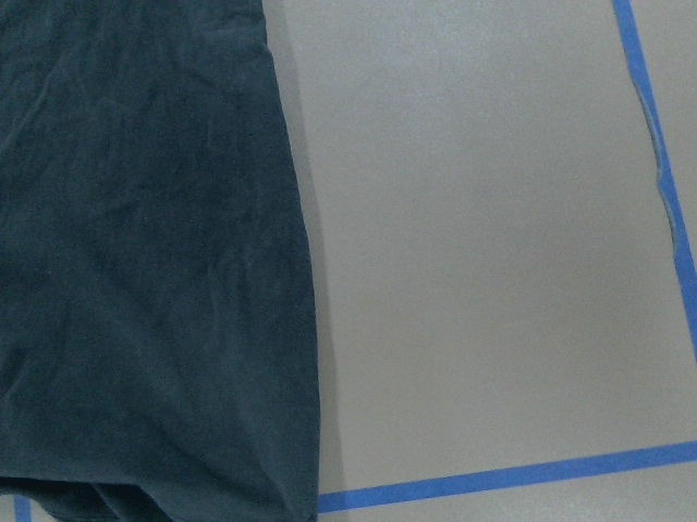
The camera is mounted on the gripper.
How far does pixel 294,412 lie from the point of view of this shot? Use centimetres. About 27.6 centimetres.
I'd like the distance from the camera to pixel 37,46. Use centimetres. About 31.8 centimetres from the camera.
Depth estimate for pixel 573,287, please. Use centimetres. 27.6 centimetres.
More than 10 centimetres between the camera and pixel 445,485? yes
